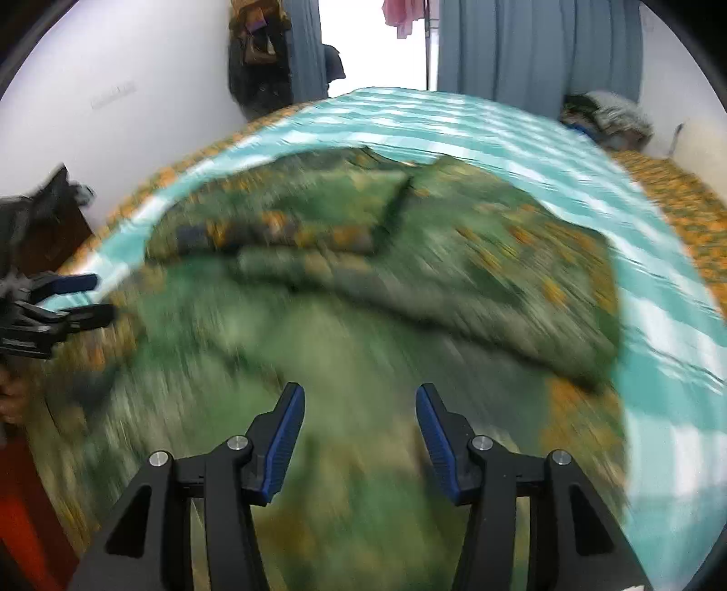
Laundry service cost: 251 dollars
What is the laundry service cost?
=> 251 dollars
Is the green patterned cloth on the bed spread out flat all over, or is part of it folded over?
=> Part of it is folded over at the far end.
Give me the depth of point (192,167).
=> about 53.9 centimeters
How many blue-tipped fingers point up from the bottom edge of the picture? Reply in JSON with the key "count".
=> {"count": 2}
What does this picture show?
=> A gripper with blue-tipped fingers is in front of a green patterned garment laid on a bed with a teal and white striped cover, with curtains in the background.
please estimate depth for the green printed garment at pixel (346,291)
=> about 20.2 centimeters
